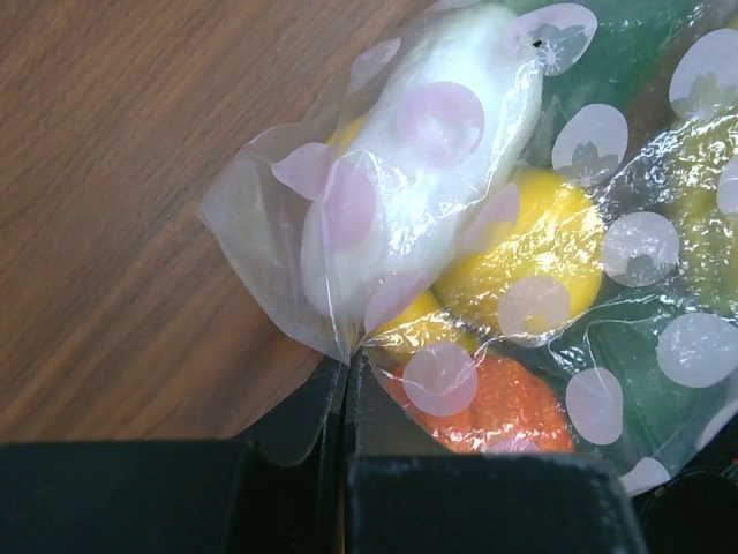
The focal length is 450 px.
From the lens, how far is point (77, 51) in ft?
0.607

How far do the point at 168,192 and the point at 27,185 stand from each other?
5.8 cm

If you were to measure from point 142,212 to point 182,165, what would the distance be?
2.8 centimetres

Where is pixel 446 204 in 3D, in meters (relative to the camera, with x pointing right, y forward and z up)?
(0.022, 0.140, 0.024)

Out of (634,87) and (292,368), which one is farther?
(292,368)

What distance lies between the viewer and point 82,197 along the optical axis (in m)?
0.196

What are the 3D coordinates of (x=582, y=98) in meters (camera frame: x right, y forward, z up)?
(0.080, 0.173, 0.071)

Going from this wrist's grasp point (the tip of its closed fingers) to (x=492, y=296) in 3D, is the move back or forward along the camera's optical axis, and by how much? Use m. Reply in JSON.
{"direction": "forward", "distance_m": 0.023}

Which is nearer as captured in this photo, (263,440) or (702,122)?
(263,440)

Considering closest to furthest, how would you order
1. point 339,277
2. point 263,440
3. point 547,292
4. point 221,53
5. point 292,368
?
1. point 263,440
2. point 339,277
3. point 547,292
4. point 221,53
5. point 292,368

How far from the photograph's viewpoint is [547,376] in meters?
0.172

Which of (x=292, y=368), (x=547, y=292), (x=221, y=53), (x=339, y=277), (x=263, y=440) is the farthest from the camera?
(x=292, y=368)

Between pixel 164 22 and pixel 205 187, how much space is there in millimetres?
70

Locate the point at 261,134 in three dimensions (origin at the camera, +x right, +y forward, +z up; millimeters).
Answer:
(-52, 200, 65)

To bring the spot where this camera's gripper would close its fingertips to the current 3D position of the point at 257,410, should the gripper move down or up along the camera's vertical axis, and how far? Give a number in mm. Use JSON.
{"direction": "down", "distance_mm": 40}

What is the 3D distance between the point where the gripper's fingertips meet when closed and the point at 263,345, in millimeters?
85

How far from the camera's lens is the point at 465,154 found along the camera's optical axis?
5.48 inches

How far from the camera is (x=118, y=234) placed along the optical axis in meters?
0.200

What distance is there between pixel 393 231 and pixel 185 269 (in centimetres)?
11.8

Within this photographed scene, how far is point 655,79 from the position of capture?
173 millimetres

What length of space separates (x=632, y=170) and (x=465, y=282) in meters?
0.080

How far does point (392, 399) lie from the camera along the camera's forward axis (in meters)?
0.097

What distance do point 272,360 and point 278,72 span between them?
0.134 meters

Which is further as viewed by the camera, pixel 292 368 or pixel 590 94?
pixel 292 368

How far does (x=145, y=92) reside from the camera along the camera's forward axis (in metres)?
0.192

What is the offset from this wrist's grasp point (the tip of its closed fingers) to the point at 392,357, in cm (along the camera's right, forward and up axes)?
(1.4, 1.6, -0.3)

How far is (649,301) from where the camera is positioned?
0.175 m
